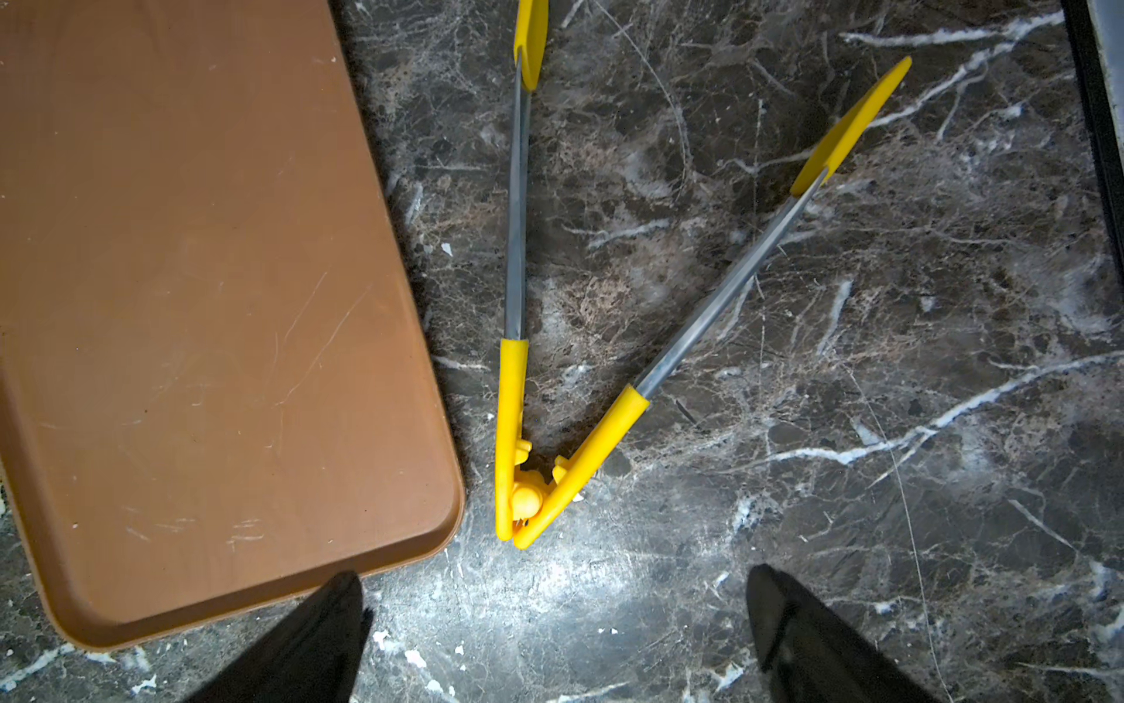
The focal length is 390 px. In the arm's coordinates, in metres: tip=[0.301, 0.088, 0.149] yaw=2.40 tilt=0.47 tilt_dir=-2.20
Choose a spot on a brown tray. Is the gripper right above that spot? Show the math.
Brown tray: pixel (228, 452)
Where the gripper would land: (571, 466)
Offset right in the image ~ -0.209 m
Offset up in the image ~ -0.001 m
Image right, in the arm's axes = (cos(yaw), sin(yaw)) = (cos(2.40), sin(2.40)) = (-0.737, 0.675)
Image up, in the arm's axes = (-sin(yaw), cos(yaw)) = (-0.675, -0.737)
Move = offset right * image right + offset up * image up = -0.209 * (-0.737, 0.675) + (-0.001) * (-0.675, -0.737) = (0.155, -0.140) m
New position = tip + move = (0.301, 0.088) + (0.155, -0.140) = (0.456, -0.052) m
Length of the move = sqrt(0.155**2 + (-0.140)**2) = 0.209 m
Lined up (within 0.02 m)? 0.209 >= 0.02, so no
